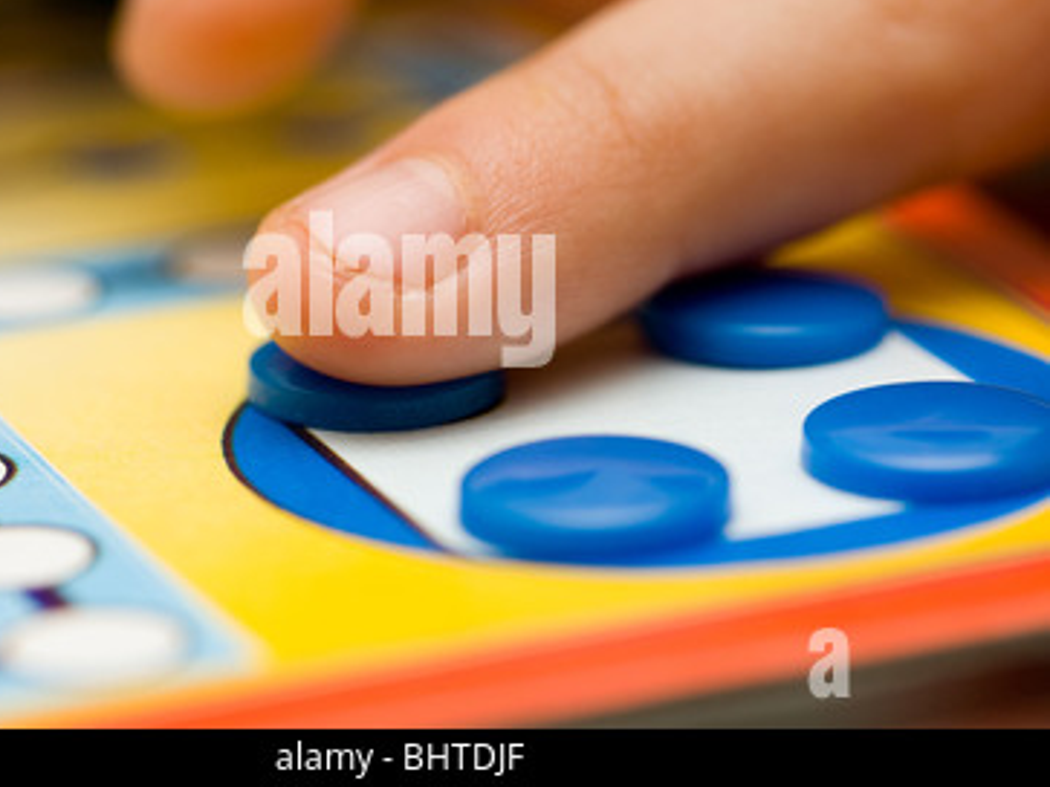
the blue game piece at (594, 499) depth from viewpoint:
6 inches
